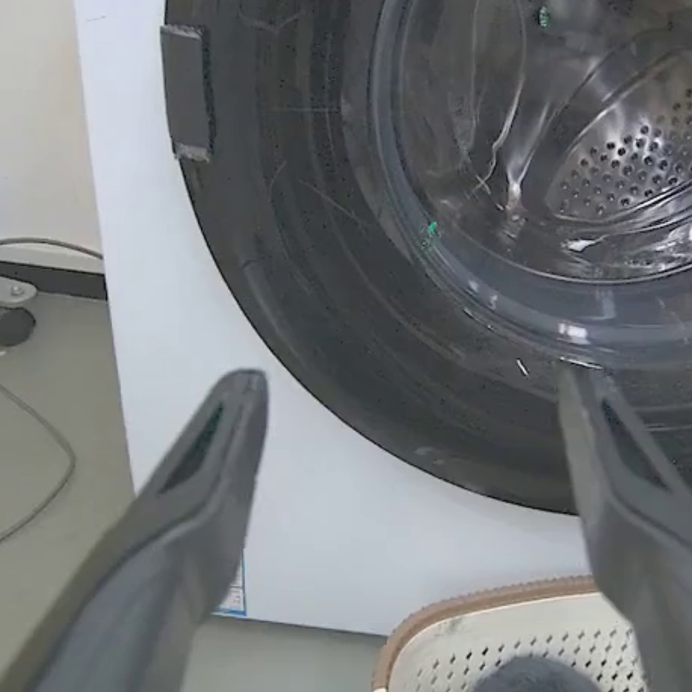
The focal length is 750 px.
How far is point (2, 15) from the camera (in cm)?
87.9
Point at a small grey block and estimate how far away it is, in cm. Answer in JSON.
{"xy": [188, 111], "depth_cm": 35.7}
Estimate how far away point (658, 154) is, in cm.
44.5
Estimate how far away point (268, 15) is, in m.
0.34
